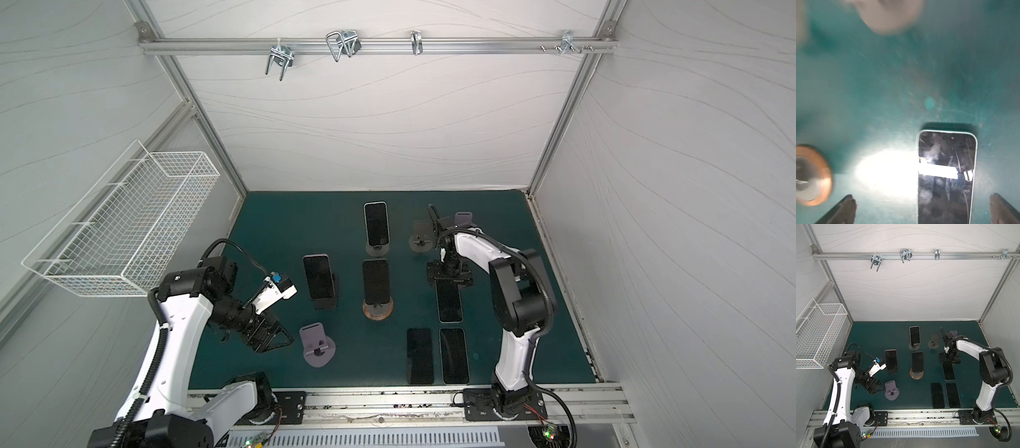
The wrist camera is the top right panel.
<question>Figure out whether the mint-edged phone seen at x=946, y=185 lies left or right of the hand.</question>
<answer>right</answer>
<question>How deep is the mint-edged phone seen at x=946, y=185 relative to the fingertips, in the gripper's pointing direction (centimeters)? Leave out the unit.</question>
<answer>6.9</answer>
